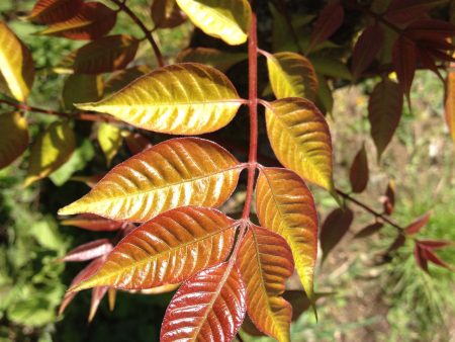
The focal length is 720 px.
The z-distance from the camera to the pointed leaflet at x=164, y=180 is 32 centimeters.
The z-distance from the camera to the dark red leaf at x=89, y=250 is 46 centimeters.
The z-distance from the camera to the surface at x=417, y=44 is 37 centimeters.
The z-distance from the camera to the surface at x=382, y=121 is 43 centimeters.
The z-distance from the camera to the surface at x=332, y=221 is 50 centimeters.
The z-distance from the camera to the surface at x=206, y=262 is 31 centimeters.
